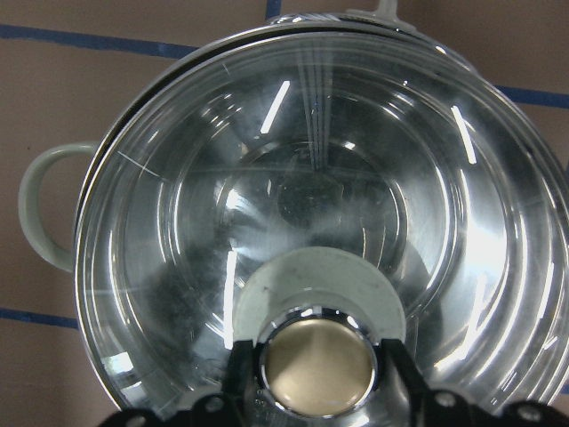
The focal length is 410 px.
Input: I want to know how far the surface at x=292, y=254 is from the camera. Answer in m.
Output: 0.162 m
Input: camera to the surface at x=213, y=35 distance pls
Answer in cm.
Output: 30.0 cm
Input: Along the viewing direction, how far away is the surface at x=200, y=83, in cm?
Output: 17.0 cm
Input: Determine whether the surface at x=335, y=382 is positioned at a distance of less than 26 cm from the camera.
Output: yes
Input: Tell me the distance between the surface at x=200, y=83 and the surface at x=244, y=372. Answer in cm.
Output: 11.3 cm
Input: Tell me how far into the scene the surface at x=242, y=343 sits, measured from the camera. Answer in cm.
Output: 14.6 cm
